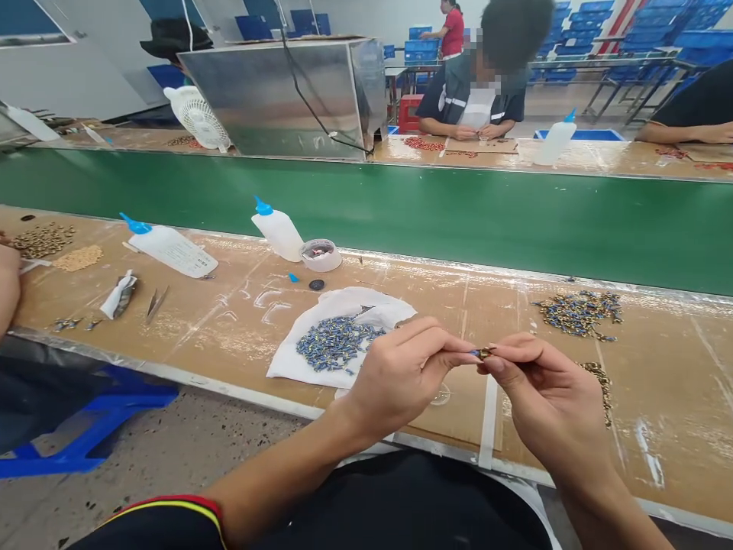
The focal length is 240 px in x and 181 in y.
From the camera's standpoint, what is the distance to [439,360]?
0.190m

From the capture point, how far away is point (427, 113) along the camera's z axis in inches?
42.94

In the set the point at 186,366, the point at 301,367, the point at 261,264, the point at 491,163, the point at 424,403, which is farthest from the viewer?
the point at 491,163

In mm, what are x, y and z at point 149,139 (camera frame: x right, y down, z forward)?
(-1185, -988, 1433)

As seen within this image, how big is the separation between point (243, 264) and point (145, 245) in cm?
17.6

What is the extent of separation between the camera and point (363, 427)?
17.4 centimetres

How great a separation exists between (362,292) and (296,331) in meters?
0.153

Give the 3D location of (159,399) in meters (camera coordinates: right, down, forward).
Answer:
(-0.920, 0.738, 1.167)

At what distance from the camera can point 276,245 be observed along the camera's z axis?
0.538 meters

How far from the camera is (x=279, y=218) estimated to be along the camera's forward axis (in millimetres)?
500

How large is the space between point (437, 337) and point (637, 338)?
0.478m

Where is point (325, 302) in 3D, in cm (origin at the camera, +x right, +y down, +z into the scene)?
(-7.6, 6.9, 47.1)

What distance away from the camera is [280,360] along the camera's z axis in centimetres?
42.2

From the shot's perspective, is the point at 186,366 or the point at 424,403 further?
the point at 186,366

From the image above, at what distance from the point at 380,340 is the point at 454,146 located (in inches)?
47.49

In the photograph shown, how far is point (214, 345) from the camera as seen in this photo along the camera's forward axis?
0.476m

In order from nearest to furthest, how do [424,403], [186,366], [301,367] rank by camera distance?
[424,403], [301,367], [186,366]

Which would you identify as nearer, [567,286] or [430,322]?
[430,322]

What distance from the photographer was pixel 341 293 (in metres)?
0.468

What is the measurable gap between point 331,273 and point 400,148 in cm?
91.7

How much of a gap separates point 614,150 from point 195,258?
59.91 inches

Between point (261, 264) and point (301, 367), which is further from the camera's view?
point (261, 264)

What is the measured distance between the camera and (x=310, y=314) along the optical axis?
0.469 m
